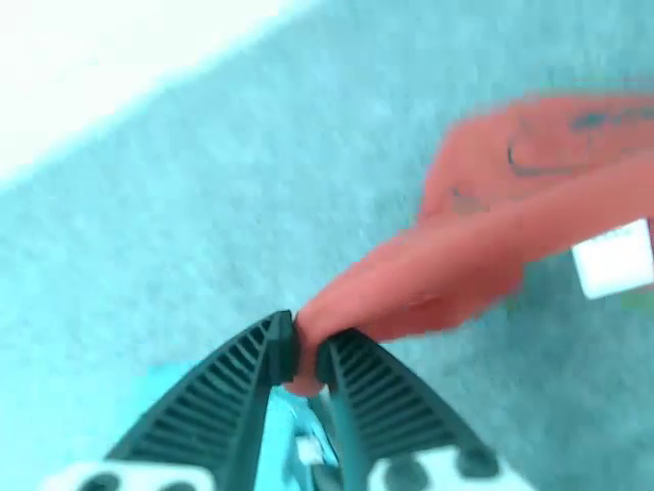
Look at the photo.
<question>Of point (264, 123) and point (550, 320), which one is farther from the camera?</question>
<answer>Point (264, 123).</answer>
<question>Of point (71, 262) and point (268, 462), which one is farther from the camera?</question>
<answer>Point (71, 262).</answer>
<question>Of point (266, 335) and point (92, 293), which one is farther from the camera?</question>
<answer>Point (92, 293).</answer>
